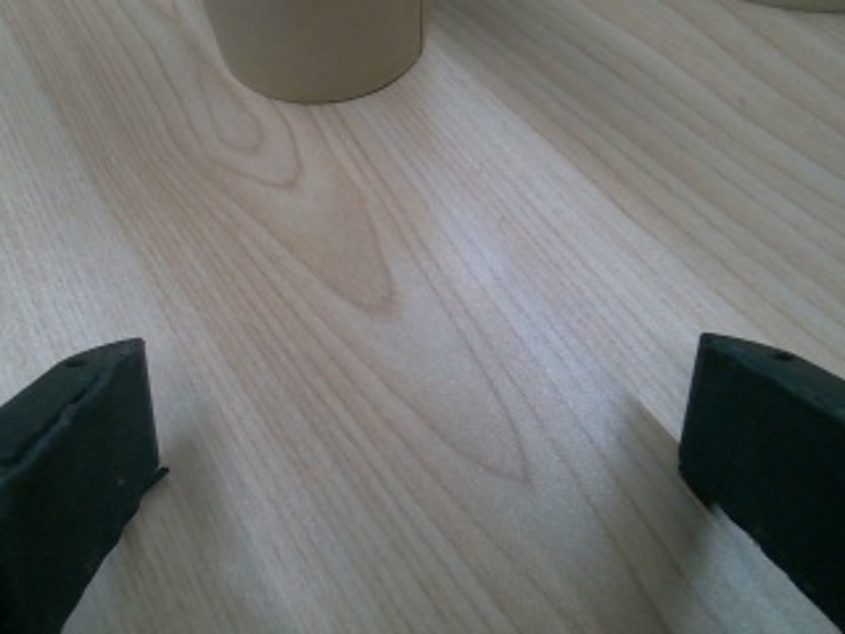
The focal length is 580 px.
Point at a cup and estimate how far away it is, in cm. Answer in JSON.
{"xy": [315, 46], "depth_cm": 12.2}
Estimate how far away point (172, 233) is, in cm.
11.8
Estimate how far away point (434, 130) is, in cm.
13.2
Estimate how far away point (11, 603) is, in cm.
5.2
